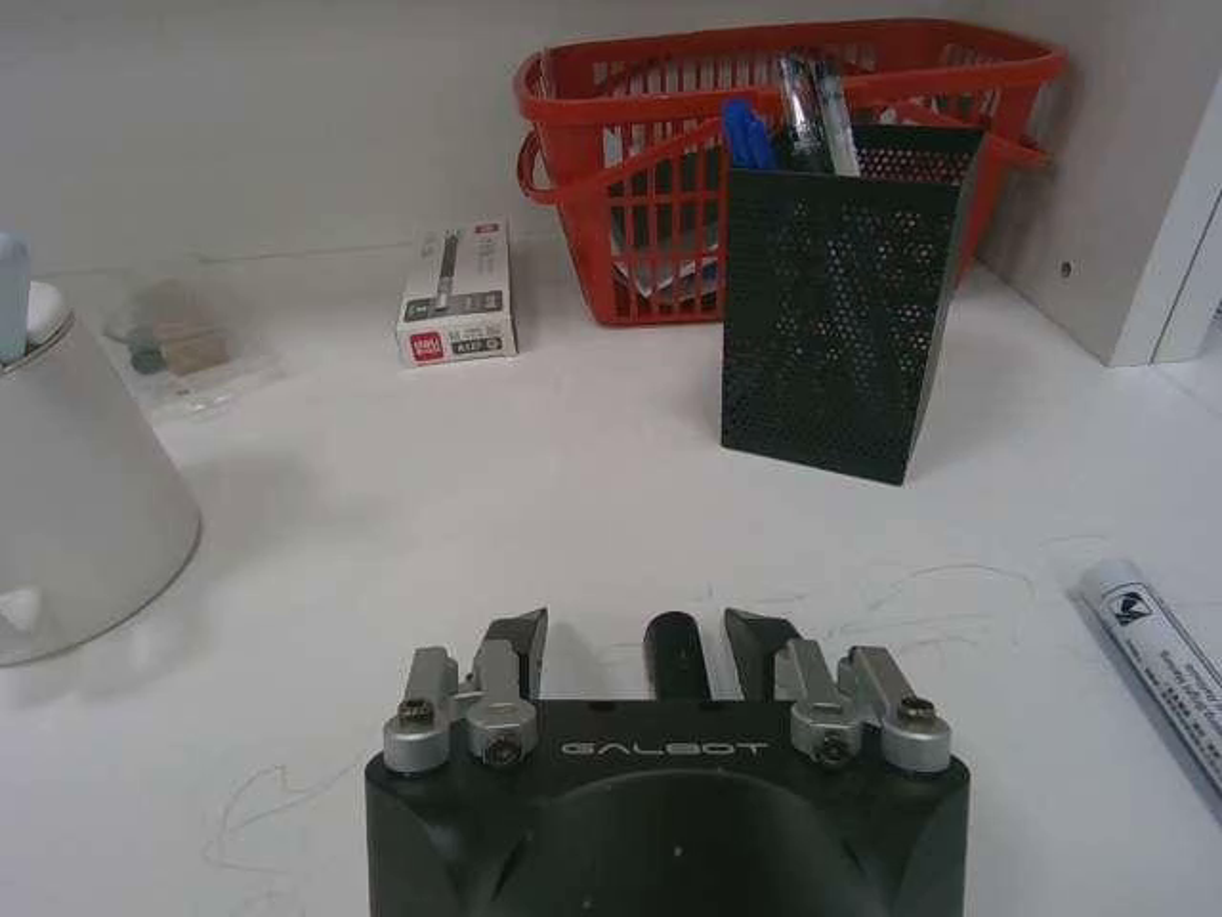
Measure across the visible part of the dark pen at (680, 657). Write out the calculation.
True size: about 1.6 cm
Endpoints: (644, 664), (702, 654)
Size in the image = sqrt((702 - 644)^2 + (664 - 654)^2) = 59 px
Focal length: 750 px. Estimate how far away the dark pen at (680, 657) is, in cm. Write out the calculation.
Depth = focal length * true size / size in the image = 750 * 1.6 / 59 = 20.3 cm
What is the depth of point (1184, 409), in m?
0.302
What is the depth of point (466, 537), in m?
0.270
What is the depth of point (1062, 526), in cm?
25.4
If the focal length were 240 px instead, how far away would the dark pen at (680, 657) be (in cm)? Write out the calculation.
Depth = focal length * true size / size in the image = 240 * 1.6 / 59 = 6.5 cm
